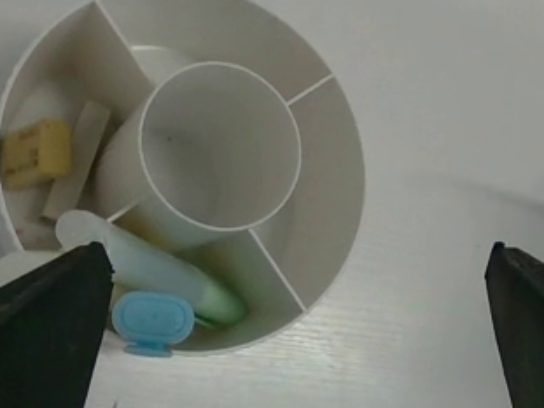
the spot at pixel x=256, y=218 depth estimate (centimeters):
26
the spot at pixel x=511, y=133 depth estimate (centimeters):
46
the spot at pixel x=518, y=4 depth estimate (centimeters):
49
